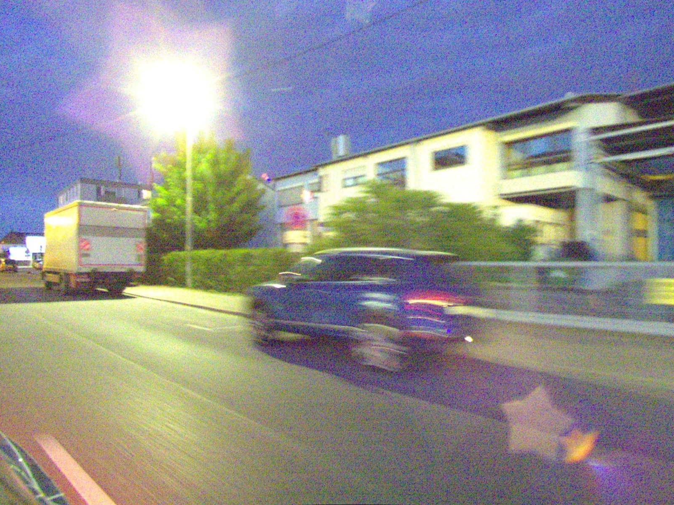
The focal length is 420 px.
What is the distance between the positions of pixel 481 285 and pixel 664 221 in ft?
93.1

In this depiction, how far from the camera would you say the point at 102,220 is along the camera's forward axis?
17.7 meters

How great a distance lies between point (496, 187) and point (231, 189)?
588 inches

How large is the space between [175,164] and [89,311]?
15216mm

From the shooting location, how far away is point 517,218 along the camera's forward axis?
20.7 meters

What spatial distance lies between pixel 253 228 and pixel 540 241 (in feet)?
52.4

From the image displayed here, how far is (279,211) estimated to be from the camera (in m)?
39.3

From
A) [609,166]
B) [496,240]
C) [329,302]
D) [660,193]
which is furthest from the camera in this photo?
[660,193]

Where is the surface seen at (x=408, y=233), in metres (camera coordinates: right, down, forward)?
(1.89, -0.47, 10.90)

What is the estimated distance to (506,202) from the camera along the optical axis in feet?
77.0

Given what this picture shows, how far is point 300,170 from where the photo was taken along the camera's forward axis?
3590 cm

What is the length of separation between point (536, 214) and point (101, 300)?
64.9ft

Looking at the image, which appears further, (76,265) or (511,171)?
(511,171)

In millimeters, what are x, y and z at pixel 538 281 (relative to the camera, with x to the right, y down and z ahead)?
(4294, 600, 8791)

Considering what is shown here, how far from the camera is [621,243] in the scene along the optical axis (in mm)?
23572

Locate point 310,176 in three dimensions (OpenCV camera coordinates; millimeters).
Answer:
(-2189, -6258, 35710)

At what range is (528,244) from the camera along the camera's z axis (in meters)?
19.6

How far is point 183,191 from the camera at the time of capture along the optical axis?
24.2 metres

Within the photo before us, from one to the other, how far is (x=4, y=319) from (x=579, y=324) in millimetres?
12890

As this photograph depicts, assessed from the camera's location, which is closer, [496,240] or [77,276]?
[496,240]

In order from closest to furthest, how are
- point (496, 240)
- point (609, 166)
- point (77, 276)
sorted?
point (496, 240) < point (77, 276) < point (609, 166)

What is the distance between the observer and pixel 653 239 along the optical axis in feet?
89.2

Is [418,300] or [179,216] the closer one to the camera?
[418,300]
